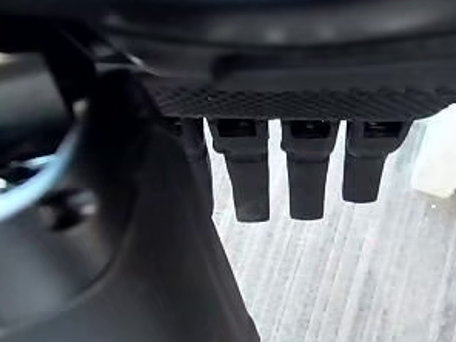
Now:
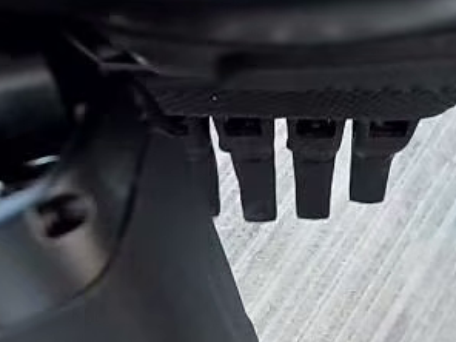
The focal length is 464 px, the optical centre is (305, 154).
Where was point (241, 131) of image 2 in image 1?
on the gripper
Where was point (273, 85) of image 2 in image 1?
on the gripper
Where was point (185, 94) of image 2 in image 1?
on the gripper
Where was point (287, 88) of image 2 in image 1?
on the gripper
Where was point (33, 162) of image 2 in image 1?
on the gripper
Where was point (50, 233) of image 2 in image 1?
on the gripper
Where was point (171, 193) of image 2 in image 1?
on the gripper
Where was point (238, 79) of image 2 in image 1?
on the gripper
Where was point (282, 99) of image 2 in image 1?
on the gripper
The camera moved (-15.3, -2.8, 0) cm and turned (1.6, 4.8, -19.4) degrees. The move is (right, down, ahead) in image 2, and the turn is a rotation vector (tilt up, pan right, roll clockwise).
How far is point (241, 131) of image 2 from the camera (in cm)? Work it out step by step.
In image 1: it moves with the camera, so can't triangulate
Depth ~ 12.0 cm
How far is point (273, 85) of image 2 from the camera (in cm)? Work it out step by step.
In image 1: it moves with the camera, so can't triangulate
Depth ~ 7.6 cm
